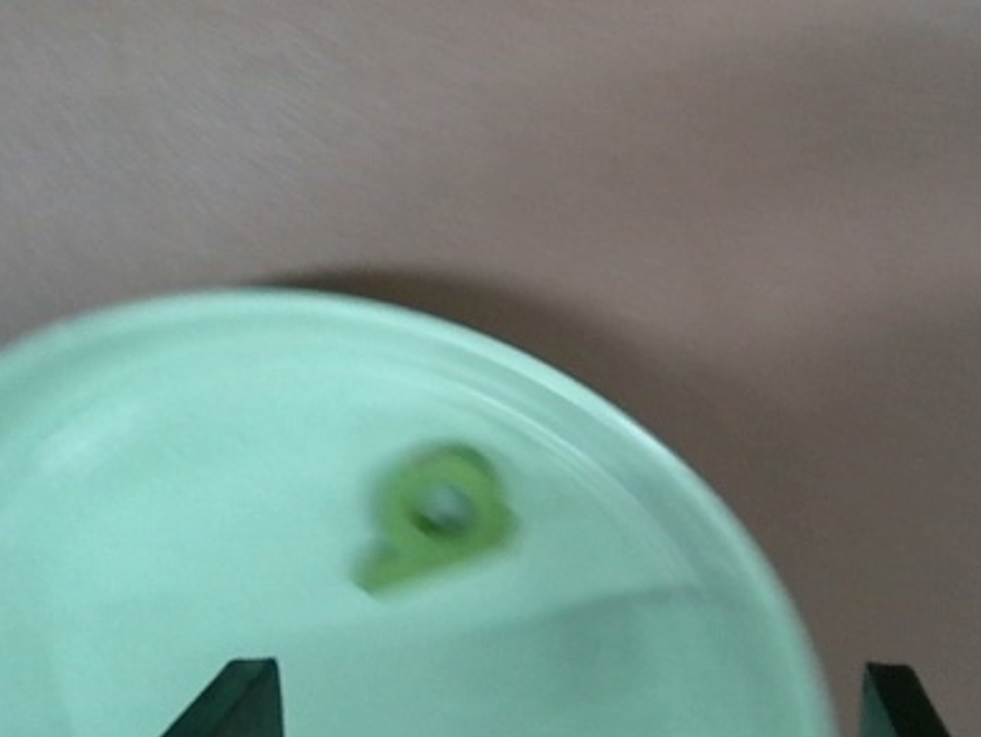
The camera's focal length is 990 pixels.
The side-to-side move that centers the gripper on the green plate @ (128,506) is 9 cm left.
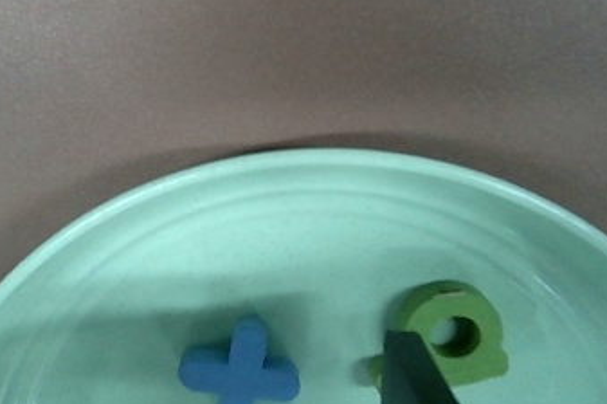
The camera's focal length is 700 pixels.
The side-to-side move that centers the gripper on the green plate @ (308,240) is 3 cm right.
